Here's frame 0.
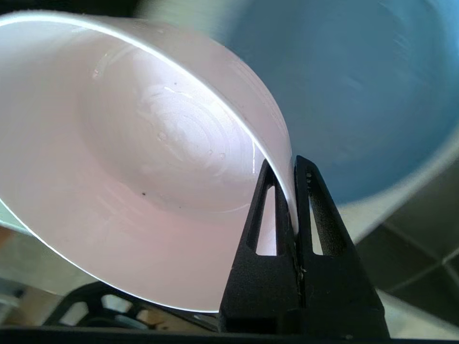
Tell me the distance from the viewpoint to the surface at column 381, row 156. 275 millimetres
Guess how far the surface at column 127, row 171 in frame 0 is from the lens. 197 millimetres
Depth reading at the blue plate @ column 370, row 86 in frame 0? 243 millimetres
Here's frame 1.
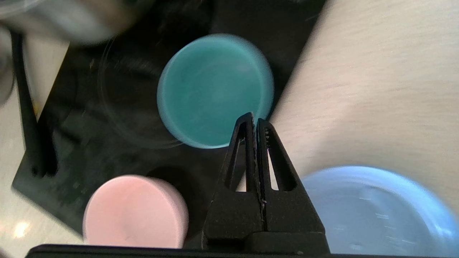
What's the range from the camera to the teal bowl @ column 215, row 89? 275 millimetres
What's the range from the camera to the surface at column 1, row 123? 357 millimetres
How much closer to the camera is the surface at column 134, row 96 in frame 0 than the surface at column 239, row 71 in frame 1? 98 millimetres
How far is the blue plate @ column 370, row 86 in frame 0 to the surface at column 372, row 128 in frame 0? 39 millimetres
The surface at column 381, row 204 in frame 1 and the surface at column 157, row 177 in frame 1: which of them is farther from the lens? The surface at column 157, row 177 in frame 1
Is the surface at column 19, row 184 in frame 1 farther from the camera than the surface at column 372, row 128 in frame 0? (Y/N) Y
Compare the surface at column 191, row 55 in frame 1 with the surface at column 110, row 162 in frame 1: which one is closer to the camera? The surface at column 191, row 55 in frame 1
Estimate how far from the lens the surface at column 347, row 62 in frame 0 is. 230 millimetres
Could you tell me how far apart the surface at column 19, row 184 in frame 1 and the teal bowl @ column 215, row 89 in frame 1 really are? 337 millimetres
